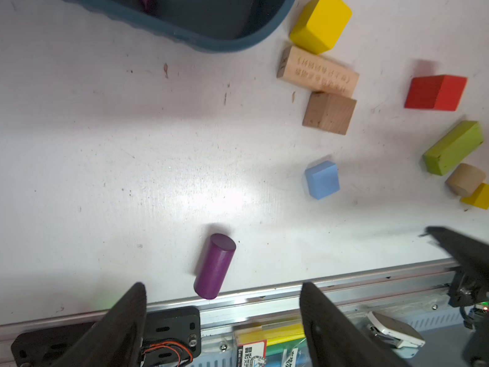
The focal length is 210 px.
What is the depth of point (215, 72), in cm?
18.6
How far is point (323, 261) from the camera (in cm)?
27.3
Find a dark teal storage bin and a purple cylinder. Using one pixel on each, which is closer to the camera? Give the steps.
Dark teal storage bin: at (216, 22), depth: about 17.4 cm
Purple cylinder: at (222, 246), depth: about 21.8 cm
Compare the depths: 17.4 < 21.8
Answer: dark teal storage bin
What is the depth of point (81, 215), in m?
0.202
